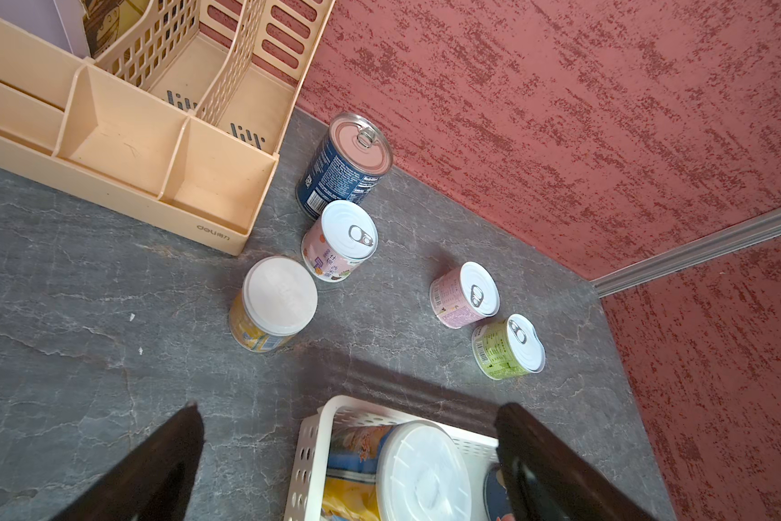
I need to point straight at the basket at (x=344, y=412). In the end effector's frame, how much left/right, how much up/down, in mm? left 3 millimetres, down 132 millimetres
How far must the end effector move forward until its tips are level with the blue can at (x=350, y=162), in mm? 275 millimetres
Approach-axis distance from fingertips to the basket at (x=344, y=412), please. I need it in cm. 9.9 centimetres
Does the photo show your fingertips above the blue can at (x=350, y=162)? no
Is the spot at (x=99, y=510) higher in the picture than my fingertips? no
